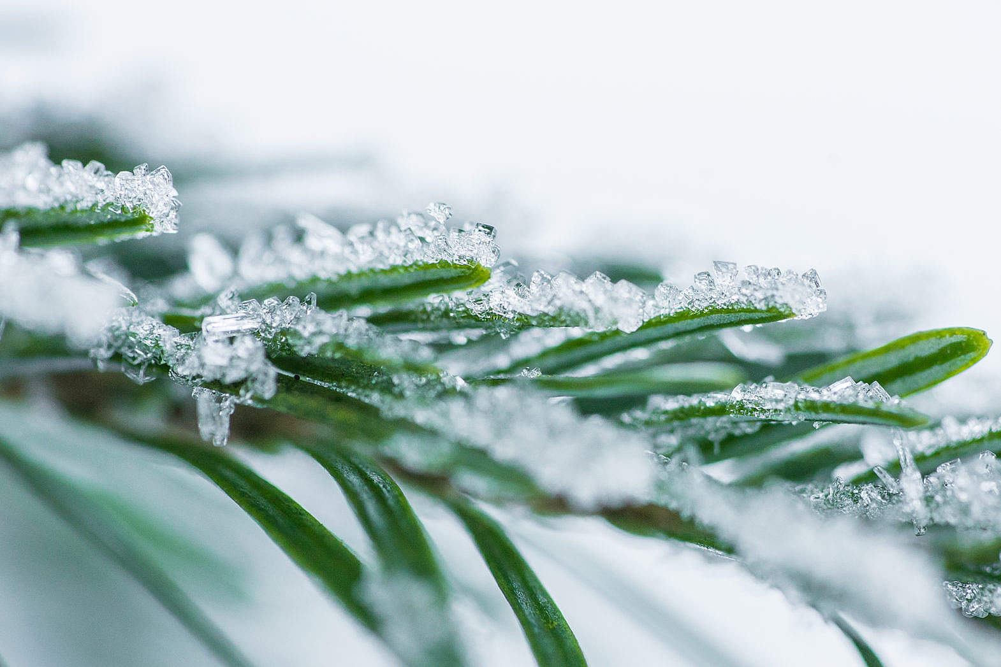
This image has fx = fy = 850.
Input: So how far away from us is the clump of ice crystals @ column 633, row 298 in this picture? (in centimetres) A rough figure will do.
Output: 3 cm
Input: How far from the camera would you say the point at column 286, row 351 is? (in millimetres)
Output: 33 mm
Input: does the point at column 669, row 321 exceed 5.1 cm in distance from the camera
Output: Nope
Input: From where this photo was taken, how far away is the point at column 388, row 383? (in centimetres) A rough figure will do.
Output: 3 cm
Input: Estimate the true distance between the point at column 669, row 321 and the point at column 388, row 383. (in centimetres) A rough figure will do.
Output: 1 cm
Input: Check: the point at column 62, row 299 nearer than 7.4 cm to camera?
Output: Yep
